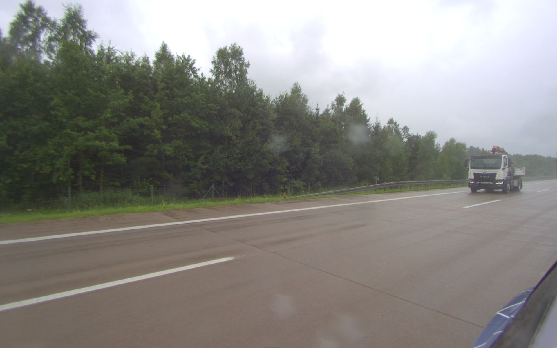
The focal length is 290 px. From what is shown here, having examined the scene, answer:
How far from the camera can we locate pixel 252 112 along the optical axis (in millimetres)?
30803

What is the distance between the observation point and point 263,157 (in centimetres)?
3241

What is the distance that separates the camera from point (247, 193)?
31287 millimetres

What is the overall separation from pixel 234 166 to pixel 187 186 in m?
4.70

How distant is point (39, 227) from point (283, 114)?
31.3 meters

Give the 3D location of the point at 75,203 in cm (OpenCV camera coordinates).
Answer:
(-1292, 206, 1871)

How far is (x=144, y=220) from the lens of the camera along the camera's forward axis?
8703 mm

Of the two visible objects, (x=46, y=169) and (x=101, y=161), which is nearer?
(x=46, y=169)

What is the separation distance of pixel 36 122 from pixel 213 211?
688 inches

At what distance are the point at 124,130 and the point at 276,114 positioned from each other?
63.0 ft

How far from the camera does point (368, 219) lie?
29.7ft

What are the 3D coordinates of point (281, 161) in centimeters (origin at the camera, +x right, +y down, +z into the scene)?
(82, -107, 3324)

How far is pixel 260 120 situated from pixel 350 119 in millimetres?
17995

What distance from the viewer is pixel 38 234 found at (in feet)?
21.6

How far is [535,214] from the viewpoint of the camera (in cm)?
1024

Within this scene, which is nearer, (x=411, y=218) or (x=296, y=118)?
(x=411, y=218)

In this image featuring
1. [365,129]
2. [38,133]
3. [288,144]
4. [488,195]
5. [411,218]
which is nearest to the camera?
[411,218]

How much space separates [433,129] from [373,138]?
21.6 m

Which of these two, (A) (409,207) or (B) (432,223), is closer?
(B) (432,223)

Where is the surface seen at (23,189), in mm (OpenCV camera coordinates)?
(-17251, 1269, 19766)

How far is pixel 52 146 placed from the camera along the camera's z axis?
19352 mm

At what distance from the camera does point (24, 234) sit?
21.5 feet

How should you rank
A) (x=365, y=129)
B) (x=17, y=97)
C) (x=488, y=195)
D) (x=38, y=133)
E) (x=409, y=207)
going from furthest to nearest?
(x=365, y=129)
(x=38, y=133)
(x=17, y=97)
(x=488, y=195)
(x=409, y=207)
